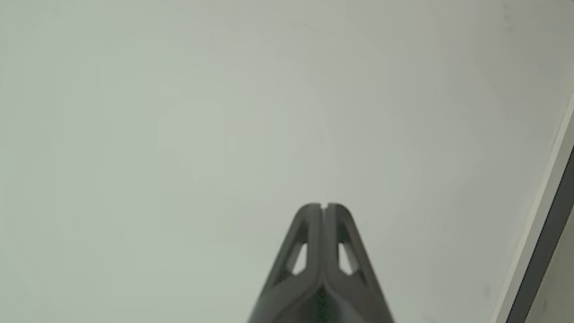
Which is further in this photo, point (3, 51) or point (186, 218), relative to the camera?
point (186, 218)

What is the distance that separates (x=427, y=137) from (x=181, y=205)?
0.403 m

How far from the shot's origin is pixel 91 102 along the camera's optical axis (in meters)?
0.656

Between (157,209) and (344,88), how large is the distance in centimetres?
35.6

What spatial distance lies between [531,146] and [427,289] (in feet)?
1.041

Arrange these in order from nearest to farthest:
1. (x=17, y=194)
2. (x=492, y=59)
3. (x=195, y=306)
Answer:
1. (x=492, y=59)
2. (x=17, y=194)
3. (x=195, y=306)

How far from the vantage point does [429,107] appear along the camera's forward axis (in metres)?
0.646

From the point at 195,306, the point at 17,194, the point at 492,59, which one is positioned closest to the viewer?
the point at 492,59

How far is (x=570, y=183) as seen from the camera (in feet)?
2.259

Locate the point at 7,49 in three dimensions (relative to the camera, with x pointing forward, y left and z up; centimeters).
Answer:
(62.5, 37.1, 14.8)

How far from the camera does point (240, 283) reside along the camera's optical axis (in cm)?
79.1

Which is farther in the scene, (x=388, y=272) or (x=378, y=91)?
(x=388, y=272)

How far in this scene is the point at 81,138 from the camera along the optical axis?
2.228 feet

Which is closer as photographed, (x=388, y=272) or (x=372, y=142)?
(x=372, y=142)

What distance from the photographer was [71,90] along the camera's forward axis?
64.8cm

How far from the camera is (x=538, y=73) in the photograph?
2.041ft

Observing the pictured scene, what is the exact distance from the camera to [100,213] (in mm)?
733

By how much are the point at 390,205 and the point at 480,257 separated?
21.0 cm

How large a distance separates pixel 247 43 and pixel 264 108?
0.093m

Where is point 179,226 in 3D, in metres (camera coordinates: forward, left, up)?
(0.743, 0.176, -0.108)

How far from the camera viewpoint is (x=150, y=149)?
685 mm

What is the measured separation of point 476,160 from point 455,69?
0.155 metres

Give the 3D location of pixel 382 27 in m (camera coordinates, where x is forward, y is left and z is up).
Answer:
(0.601, -0.129, 0.182)
